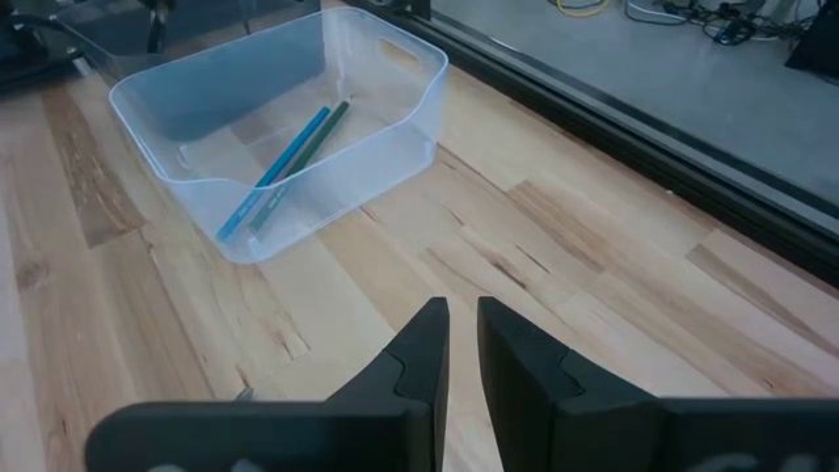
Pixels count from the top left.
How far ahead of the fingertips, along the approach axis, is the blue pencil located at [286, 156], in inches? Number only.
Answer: 9.5
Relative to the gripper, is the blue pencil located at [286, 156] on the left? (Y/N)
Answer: Y
